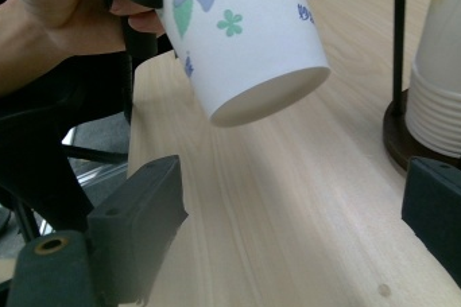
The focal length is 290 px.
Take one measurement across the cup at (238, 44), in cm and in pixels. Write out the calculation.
True span ≈ 5.0 cm
Opposite edges: (184, 66), (311, 15)
Span in the image = √((311 − 184)² + (66 − 15)²) = 137 px
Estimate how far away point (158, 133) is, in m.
0.299
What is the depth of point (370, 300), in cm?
15.0
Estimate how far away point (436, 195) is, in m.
0.082
